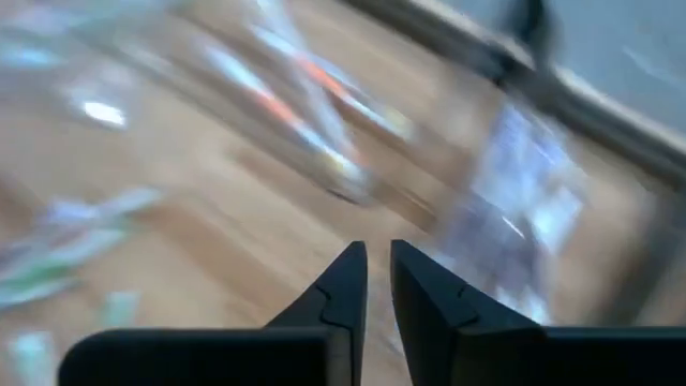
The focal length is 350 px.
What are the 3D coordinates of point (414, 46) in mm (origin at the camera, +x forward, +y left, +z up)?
(309, -57, 130)

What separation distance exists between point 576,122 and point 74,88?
45.4 cm

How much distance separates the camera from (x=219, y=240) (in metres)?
0.30

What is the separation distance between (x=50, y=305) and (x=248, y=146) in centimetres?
22.5

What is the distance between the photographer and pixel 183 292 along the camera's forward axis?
0.978 ft

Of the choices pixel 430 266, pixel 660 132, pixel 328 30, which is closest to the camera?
pixel 430 266

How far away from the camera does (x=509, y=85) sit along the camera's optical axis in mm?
293

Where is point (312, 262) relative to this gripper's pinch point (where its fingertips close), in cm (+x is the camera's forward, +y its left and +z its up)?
(18.3, 4.2, -4.0)

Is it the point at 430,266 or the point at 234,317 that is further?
the point at 234,317

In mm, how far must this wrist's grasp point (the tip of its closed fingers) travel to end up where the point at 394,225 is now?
184

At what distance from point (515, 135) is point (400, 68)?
11.3cm

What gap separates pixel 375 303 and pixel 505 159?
158 mm

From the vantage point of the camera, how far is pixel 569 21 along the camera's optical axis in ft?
0.90

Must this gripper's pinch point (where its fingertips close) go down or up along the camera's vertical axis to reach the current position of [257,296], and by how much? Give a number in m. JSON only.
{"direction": "down", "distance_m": 0.069}

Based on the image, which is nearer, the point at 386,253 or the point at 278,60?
the point at 386,253

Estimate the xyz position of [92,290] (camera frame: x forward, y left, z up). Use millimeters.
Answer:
(305, 228, -86)

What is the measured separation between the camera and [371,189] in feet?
0.97

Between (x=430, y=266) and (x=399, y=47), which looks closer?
(x=430, y=266)

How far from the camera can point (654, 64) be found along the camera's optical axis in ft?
0.89

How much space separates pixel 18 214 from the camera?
32.0 cm

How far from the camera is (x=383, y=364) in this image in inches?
10.91

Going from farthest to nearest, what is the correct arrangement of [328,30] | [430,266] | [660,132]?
[328,30] → [660,132] → [430,266]

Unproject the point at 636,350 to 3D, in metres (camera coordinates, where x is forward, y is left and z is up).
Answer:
(0.035, -0.029, -0.016)

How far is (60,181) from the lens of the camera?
0.32 metres

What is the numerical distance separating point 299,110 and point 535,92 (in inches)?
7.79

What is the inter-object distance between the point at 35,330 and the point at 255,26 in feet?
1.10

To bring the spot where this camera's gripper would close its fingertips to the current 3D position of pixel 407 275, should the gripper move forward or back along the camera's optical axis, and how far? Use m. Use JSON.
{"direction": "back", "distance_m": 0.027}
